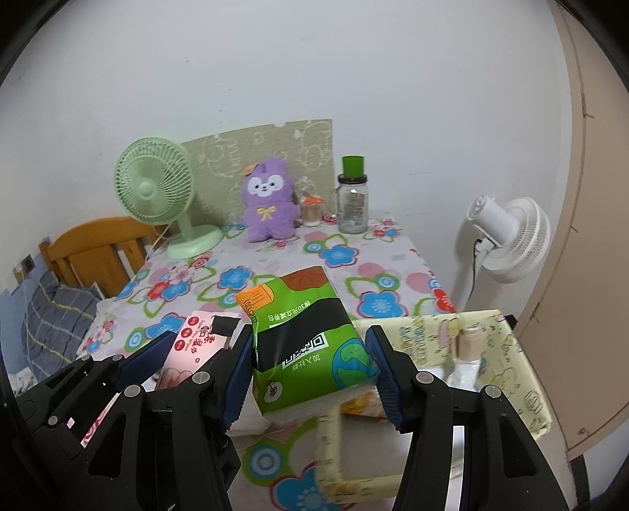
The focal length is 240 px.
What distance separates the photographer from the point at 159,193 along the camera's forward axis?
16.96 inches

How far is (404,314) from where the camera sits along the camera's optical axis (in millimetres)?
354

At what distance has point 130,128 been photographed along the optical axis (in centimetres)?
50.6

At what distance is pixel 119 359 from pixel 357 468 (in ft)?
0.73

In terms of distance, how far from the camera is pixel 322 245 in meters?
0.56

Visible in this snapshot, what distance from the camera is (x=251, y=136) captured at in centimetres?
57.7

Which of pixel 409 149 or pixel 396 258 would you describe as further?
pixel 409 149

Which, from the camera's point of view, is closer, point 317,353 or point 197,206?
point 317,353

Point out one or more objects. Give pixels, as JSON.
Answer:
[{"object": "yellow fabric bin", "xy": [527, 377]}]

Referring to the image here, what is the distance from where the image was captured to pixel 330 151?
61.0 cm

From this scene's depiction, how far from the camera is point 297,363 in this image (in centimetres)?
9.6

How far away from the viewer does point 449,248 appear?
2.556 feet

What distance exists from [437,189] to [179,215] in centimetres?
73.6

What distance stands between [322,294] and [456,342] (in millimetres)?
189

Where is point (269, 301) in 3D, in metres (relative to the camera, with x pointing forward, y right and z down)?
(0.118, -0.021, 0.016)

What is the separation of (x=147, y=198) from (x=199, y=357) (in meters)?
0.47

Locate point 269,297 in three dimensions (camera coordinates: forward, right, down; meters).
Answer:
(0.120, -0.022, 0.014)
